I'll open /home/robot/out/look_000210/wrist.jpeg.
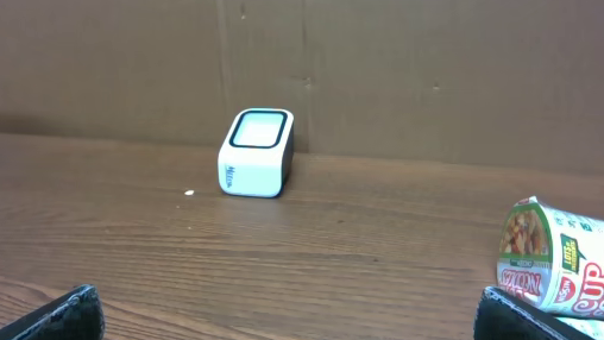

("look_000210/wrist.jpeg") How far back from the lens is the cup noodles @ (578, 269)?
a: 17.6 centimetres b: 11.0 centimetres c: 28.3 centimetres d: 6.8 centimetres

c: 28.3 centimetres

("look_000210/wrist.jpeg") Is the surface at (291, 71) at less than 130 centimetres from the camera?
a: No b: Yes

b: Yes

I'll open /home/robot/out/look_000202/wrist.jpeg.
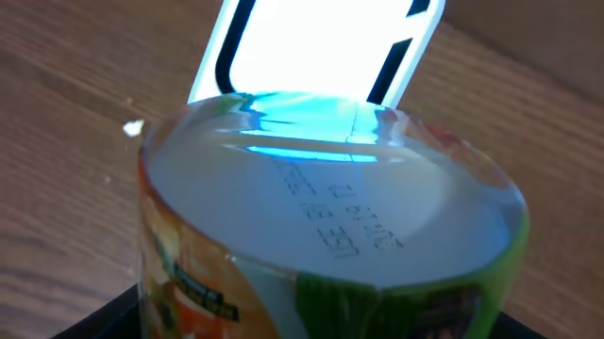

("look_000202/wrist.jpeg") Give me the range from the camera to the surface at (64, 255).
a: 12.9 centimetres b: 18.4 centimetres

b: 18.4 centimetres

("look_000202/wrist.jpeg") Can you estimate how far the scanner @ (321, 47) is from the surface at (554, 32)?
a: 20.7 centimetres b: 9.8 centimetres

a: 20.7 centimetres

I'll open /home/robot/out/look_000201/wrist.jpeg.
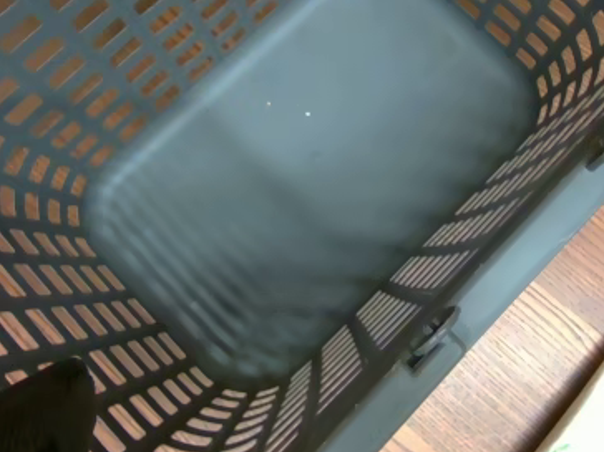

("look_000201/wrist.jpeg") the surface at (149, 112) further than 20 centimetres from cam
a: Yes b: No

a: Yes

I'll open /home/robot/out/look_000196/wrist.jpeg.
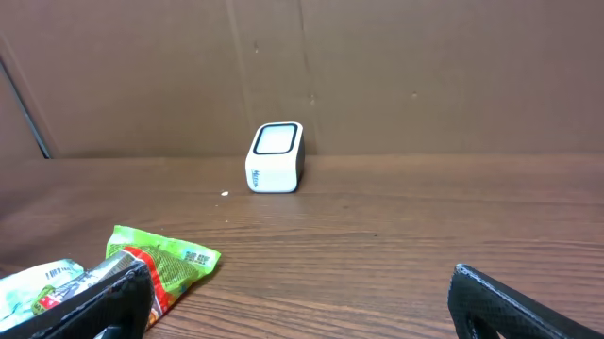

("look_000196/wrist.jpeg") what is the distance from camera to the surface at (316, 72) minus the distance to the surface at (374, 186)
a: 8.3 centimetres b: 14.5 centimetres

a: 8.3 centimetres

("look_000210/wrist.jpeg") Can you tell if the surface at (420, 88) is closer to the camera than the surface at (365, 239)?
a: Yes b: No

b: No

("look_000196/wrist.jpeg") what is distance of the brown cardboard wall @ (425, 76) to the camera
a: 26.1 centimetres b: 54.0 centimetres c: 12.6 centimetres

b: 54.0 centimetres

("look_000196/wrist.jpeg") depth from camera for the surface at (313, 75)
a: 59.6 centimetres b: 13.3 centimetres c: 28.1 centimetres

a: 59.6 centimetres

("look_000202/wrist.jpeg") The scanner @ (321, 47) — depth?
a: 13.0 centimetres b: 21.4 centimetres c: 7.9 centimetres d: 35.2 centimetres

a: 13.0 centimetres

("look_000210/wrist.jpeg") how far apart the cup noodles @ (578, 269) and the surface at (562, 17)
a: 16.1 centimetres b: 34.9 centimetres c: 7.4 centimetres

b: 34.9 centimetres

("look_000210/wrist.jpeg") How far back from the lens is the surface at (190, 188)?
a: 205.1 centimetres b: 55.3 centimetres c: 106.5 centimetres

b: 55.3 centimetres

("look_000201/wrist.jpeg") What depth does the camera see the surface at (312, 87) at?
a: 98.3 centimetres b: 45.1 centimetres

b: 45.1 centimetres

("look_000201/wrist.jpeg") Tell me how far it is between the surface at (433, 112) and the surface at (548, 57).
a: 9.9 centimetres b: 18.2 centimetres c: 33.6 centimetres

a: 9.9 centimetres

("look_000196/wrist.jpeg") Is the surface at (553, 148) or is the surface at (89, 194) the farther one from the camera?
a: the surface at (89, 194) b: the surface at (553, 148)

a: the surface at (89, 194)

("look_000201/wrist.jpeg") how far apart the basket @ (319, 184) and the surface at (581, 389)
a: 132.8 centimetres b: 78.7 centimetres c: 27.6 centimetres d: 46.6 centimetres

c: 27.6 centimetres

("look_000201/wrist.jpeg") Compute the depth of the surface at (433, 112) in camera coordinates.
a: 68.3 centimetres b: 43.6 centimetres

b: 43.6 centimetres

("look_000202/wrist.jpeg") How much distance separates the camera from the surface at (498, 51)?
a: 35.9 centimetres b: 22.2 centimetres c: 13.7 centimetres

b: 22.2 centimetres

